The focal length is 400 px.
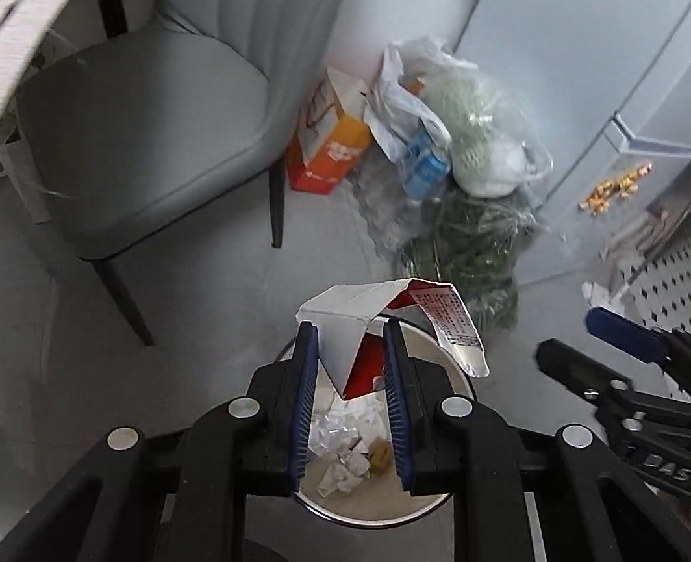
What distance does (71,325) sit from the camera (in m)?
0.739

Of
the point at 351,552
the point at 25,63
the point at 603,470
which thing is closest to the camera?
the point at 603,470

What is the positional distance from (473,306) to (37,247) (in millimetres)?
1042

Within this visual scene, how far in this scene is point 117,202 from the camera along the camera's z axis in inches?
16.64

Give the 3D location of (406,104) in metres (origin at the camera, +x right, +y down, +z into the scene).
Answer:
(0.118, -0.337, 0.711)

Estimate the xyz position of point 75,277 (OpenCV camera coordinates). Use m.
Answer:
(-0.633, 0.010, 0.783)

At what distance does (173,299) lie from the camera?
829 mm

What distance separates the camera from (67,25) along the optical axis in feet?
1.944

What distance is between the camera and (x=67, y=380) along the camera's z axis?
69.0 centimetres

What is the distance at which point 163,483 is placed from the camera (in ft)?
0.219

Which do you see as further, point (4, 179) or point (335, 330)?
point (4, 179)

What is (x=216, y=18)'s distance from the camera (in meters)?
0.587

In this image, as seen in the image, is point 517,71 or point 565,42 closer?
point 565,42

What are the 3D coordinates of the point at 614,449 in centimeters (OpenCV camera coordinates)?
(10.0, 6.8, 11.6)

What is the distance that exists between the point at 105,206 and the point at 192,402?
474 millimetres

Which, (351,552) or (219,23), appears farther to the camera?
(351,552)

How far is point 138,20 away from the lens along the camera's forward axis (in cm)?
58.9

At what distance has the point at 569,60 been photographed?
58.2cm

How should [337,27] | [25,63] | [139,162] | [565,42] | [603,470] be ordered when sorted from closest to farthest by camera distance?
[603,470], [25,63], [139,162], [565,42], [337,27]

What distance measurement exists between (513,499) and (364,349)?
6.9 cm

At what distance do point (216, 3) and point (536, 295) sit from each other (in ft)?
3.546

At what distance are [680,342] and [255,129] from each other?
1.765ft
